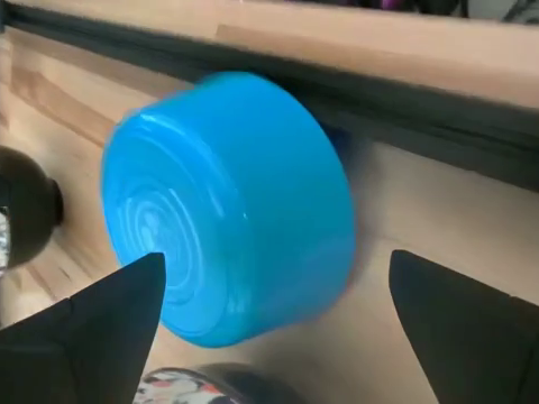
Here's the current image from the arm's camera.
in-plane offset from the tool axis to the blue bowl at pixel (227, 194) = 0.016 m to the left, then 0.020 m up
forward reach from the jaw tips to the blue bowl = 0.009 m
